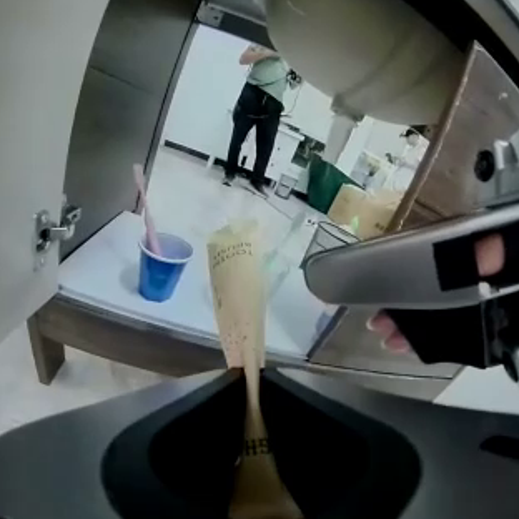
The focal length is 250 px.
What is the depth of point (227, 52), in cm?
291.3
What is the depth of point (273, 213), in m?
2.10
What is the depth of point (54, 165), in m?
0.19
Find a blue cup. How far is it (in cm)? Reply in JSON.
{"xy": [160, 271], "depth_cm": 29.5}
